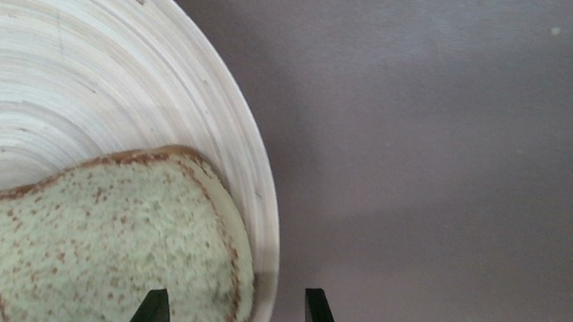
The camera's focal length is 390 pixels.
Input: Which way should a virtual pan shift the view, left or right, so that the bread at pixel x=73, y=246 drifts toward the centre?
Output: Left.
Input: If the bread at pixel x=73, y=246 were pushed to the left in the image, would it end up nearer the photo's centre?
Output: No.
